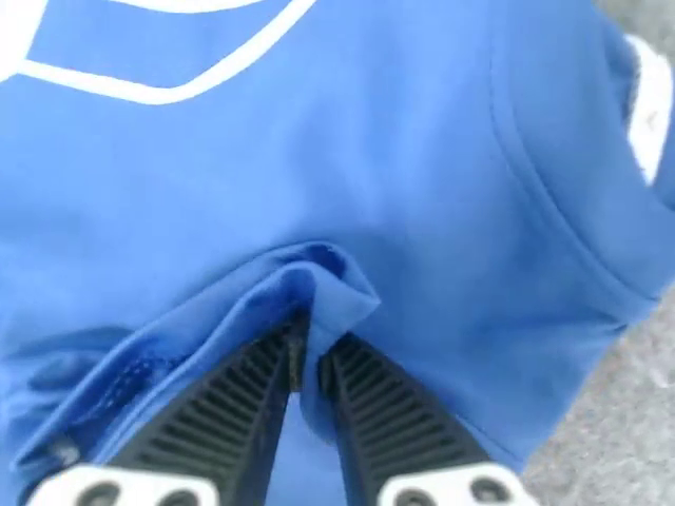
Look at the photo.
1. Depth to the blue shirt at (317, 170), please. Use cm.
12.0
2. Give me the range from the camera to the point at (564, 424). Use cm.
15.6
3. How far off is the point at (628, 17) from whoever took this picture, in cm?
12.3
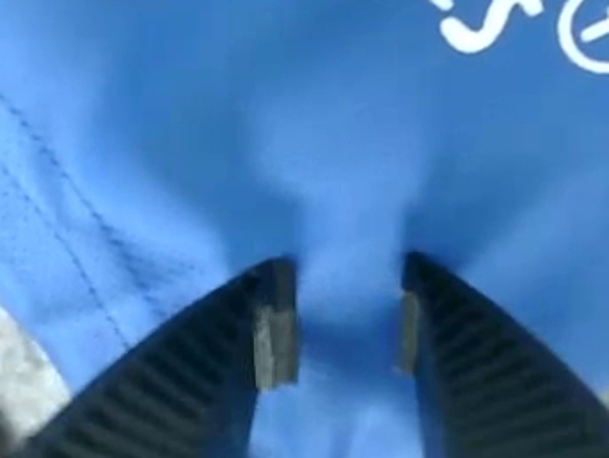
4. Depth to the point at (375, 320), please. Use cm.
13.0
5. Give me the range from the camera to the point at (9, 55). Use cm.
10.2
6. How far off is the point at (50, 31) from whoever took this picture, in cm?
10.0
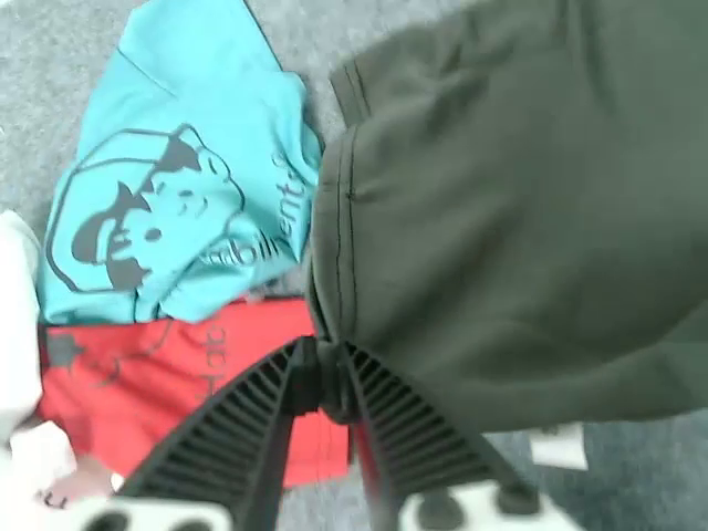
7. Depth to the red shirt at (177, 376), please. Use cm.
28.9
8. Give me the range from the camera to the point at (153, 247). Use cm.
28.8
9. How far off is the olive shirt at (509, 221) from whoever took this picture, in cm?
24.4
